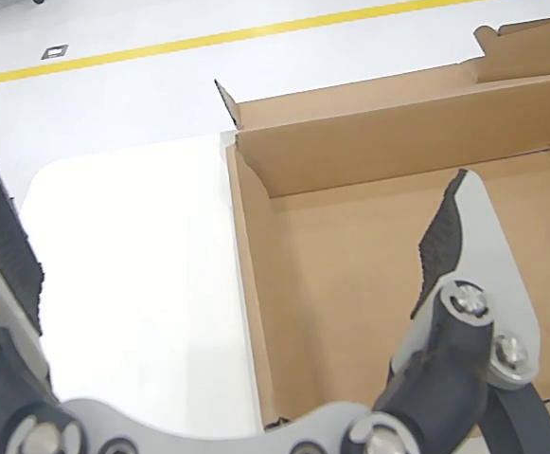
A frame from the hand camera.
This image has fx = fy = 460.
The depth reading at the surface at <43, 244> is 40.1cm.
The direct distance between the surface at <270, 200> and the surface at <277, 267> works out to 8.9cm.
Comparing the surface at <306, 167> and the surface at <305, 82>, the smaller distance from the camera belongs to the surface at <306, 167>.
